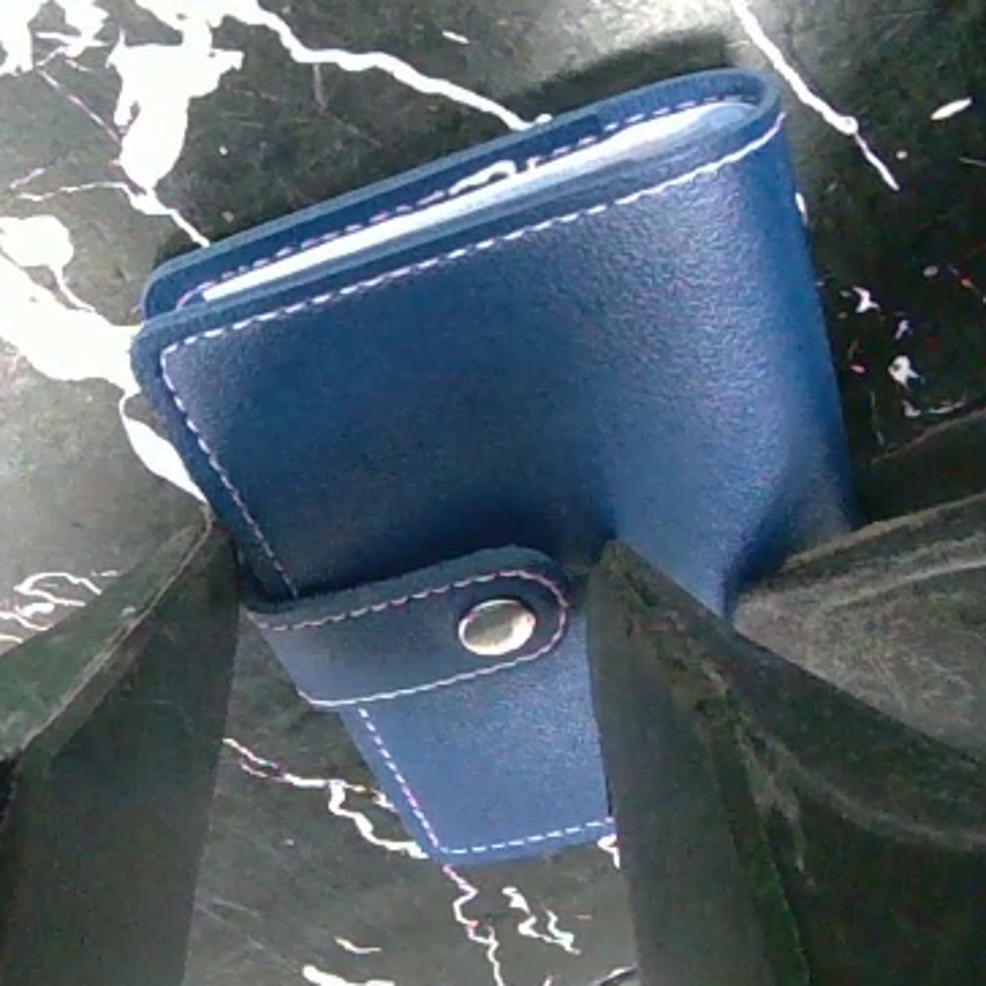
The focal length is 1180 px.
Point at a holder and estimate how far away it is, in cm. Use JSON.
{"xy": [517, 373], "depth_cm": 13.0}
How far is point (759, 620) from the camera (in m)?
0.145
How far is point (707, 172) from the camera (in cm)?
11.8
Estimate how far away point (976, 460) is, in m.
0.146
